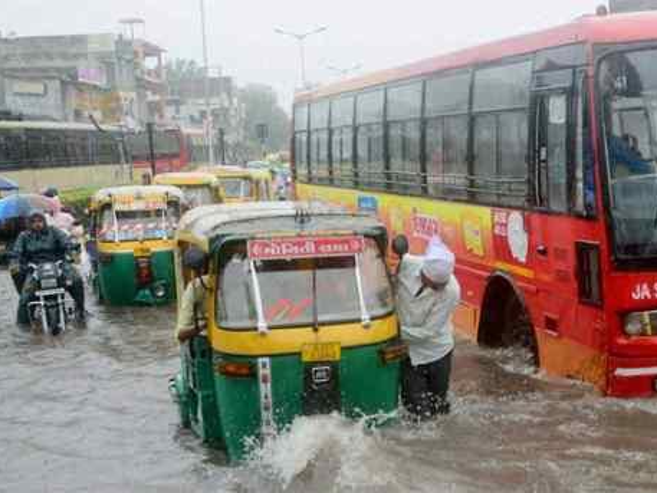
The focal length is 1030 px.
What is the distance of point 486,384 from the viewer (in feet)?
29.4

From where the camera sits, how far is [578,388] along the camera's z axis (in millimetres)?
7894

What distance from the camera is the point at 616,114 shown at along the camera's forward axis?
7203 mm

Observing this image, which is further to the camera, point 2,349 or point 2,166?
point 2,166

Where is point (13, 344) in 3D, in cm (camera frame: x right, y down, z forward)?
(-379, 118, 1256)

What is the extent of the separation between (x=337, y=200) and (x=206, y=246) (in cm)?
831

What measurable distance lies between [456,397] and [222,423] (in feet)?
8.45

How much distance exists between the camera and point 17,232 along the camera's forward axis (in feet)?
59.8

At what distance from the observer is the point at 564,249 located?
780 centimetres

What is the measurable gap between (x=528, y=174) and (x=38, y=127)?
25794mm

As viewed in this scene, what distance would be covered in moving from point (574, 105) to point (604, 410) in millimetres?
2234

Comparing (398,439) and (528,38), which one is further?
(528,38)

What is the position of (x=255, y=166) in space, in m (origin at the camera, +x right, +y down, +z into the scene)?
(-3.12, -3.42, 44.08)

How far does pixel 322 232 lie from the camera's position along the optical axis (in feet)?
22.1

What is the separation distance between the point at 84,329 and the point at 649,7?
12.7 meters

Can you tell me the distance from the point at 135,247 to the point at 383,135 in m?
4.02

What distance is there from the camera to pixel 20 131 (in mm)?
30125

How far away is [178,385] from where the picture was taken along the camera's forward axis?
316 inches

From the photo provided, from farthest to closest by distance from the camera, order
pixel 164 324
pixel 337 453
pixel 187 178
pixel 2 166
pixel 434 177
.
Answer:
pixel 2 166, pixel 187 178, pixel 164 324, pixel 434 177, pixel 337 453

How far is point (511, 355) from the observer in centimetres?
939

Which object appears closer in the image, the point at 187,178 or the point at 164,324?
the point at 164,324

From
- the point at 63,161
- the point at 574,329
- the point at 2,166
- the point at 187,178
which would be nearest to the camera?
the point at 574,329

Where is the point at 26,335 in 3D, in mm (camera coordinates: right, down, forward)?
(-3769, 1113, 13027)
